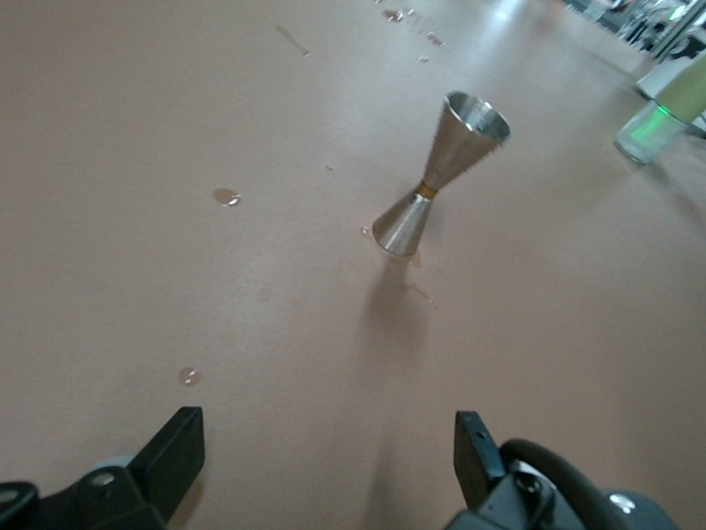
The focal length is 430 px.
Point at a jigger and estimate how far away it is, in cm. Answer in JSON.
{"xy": [441, 170], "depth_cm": 28.0}
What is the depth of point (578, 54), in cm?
110.6
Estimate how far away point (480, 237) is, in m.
0.398
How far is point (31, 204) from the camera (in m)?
0.239
